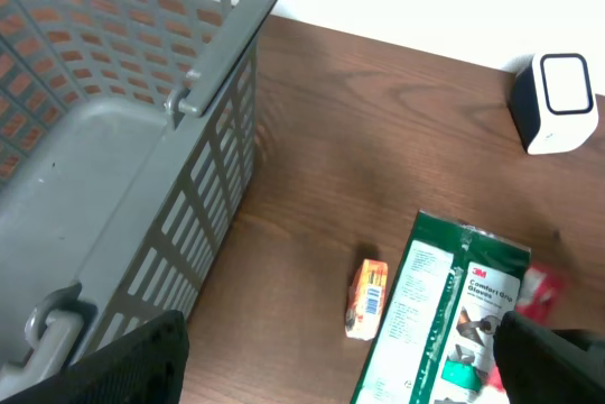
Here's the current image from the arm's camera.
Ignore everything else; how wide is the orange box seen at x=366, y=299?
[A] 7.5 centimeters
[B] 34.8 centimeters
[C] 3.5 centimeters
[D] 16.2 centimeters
[C] 3.5 centimeters
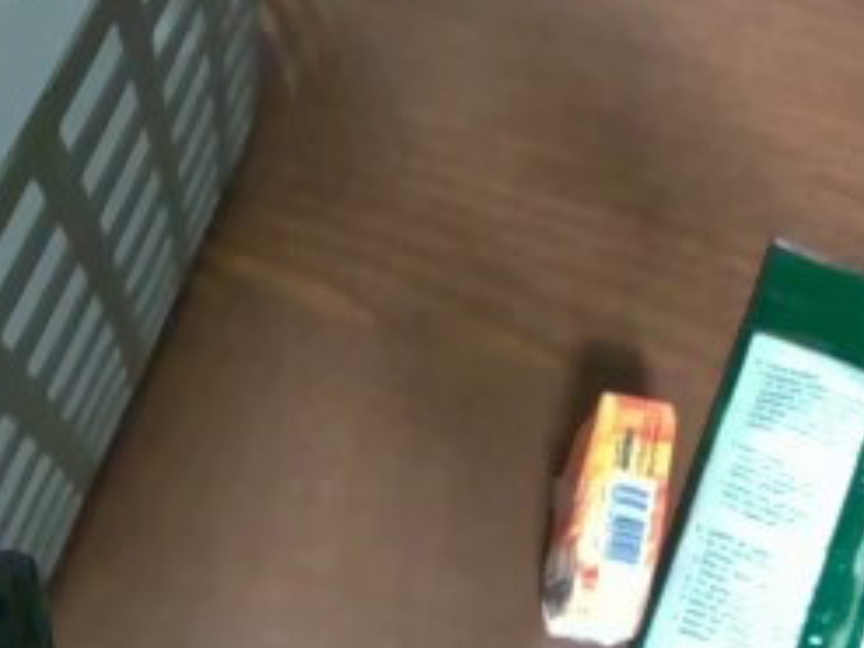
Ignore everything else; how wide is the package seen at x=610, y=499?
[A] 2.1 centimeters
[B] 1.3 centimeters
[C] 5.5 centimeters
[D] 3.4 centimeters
[D] 3.4 centimeters
